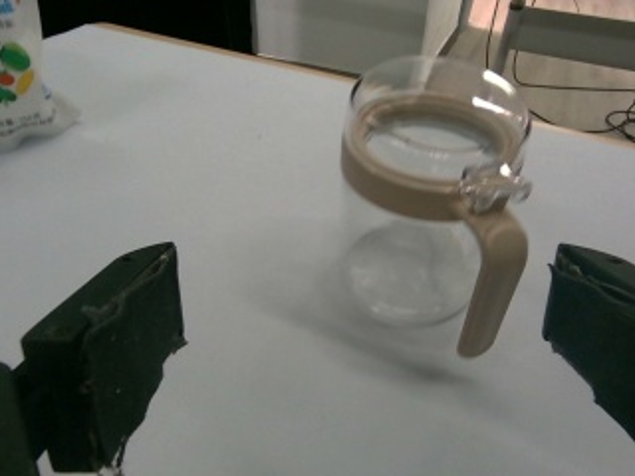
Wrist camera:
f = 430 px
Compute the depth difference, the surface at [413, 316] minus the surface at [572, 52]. About -115.6 cm.
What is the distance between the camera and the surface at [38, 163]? About 33.6 cm.
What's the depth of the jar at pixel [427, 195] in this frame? About 16.6 cm.
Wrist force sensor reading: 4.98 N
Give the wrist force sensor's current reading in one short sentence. The wrist force sensor reads 4.98 N.
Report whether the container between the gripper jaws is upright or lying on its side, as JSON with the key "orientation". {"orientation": "upright"}
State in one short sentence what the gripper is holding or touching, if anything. The gripper doesn't appear to be holding or touching anything.
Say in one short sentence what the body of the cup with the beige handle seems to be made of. It seems to be made of clear glass or clear plastic.
